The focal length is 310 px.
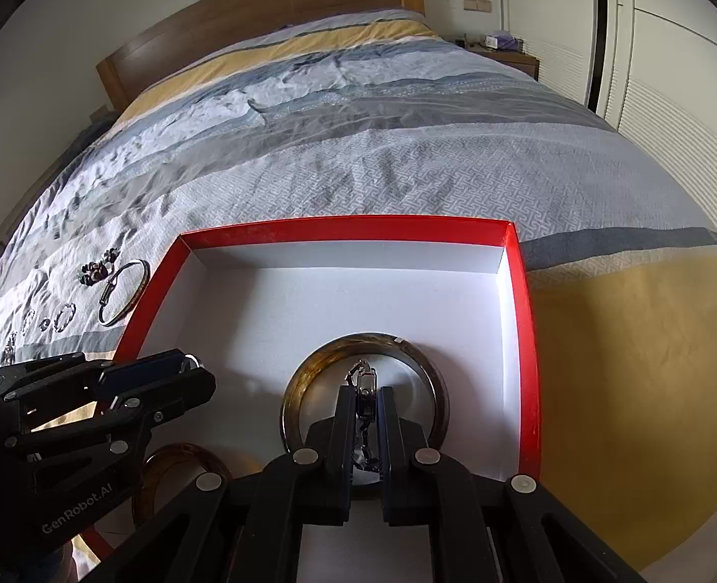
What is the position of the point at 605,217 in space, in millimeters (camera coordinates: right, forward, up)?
(182, 173, 59)

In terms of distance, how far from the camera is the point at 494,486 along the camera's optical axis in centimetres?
6.4

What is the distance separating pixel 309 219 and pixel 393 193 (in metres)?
0.08

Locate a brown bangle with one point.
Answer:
[309,371]

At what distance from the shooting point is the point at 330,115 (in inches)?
13.54

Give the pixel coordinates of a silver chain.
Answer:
(365, 386)

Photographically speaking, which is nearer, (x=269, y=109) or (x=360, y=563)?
(x=360, y=563)

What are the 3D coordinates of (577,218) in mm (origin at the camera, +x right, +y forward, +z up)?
(153, 175, 55)

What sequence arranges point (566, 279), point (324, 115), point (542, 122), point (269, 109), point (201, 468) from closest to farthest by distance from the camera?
point (201, 468) → point (566, 279) → point (542, 122) → point (324, 115) → point (269, 109)

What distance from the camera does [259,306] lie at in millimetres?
180

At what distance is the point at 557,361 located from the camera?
0.12 m

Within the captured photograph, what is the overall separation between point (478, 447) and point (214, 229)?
0.618 feet

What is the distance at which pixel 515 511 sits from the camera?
5.0 centimetres

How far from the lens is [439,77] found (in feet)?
1.47

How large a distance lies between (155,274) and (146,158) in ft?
1.63

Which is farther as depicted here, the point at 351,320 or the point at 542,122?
the point at 542,122

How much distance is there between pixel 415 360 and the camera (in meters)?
0.14

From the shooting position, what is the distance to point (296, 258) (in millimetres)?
187

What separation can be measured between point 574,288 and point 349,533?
169 mm
